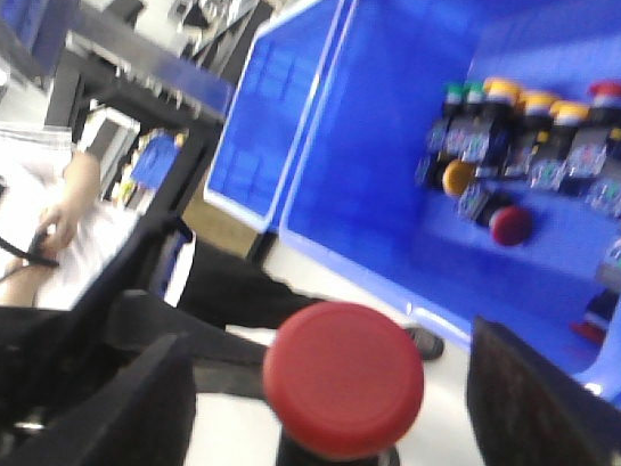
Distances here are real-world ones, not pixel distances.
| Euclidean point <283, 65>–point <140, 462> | 99.0 cm |
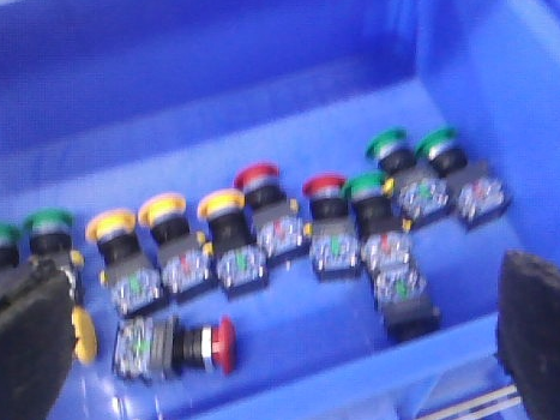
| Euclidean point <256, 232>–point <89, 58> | 18.6 cm |
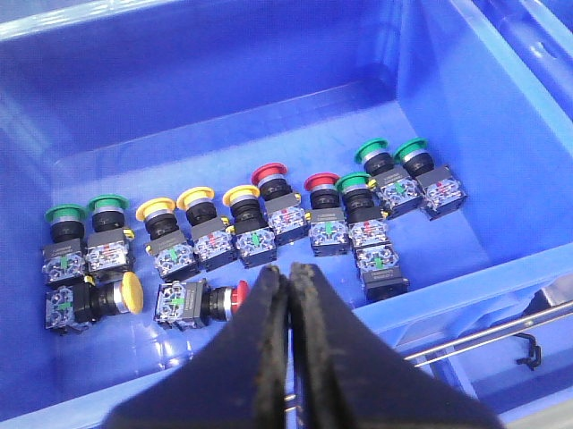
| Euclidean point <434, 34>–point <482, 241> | 19.4 cm |
